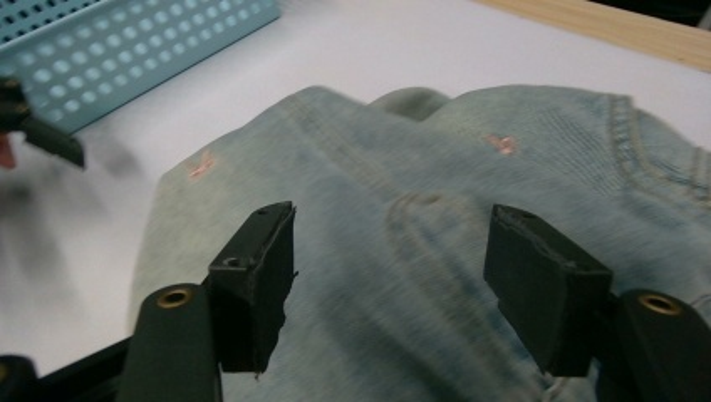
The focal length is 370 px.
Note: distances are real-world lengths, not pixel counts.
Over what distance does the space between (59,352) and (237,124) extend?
7.57 inches

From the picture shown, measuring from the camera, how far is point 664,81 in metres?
0.264

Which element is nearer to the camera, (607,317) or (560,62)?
(607,317)

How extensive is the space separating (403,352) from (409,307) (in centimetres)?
1.9

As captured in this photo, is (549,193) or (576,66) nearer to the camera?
(549,193)

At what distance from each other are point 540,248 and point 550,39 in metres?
0.308

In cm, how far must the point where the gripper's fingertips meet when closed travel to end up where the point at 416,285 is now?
6.1

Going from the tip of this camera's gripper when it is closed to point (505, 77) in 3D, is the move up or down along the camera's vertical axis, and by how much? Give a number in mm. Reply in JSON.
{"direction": "up", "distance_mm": 105}

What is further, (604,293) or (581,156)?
(581,156)

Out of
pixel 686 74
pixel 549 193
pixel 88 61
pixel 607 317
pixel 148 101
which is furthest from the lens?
pixel 148 101

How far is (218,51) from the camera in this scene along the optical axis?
0.374 m

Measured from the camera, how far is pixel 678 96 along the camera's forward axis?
25.4 centimetres

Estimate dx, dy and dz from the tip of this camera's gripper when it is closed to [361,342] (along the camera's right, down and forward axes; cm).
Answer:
(-0.6, 5.4, 4.4)

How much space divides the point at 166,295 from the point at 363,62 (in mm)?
303

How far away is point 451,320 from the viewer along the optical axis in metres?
0.146

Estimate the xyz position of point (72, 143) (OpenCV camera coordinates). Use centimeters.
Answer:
(-19.2, -3.9, 24.7)

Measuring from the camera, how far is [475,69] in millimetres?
302

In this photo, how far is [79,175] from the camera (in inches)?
11.67

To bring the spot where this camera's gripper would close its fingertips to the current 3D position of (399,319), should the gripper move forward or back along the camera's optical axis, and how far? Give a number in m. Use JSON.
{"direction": "forward", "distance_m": 0.044}

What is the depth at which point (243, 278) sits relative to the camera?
0.067 meters

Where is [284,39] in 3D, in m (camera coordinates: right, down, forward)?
(-0.073, -0.166, 0.374)

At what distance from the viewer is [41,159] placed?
12.42 inches

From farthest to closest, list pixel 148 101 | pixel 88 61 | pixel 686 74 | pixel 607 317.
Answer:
pixel 148 101 > pixel 88 61 > pixel 686 74 > pixel 607 317

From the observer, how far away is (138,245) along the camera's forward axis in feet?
0.801

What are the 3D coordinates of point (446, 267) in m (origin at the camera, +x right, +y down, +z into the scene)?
(0.041, 0.030, 0.163)

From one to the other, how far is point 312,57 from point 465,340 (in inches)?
11.54
